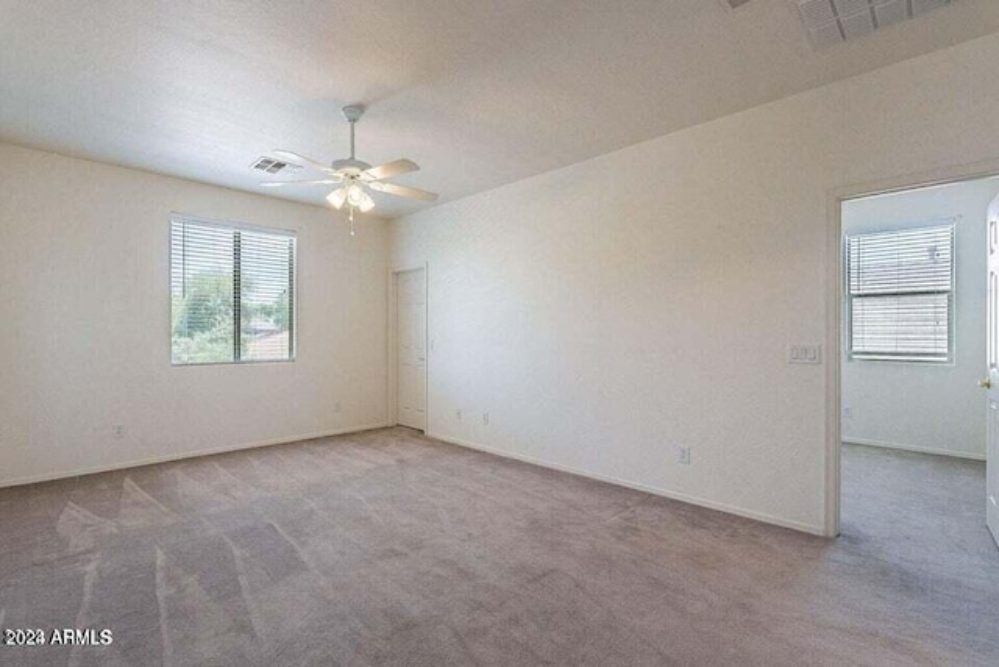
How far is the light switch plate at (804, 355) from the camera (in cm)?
311.9
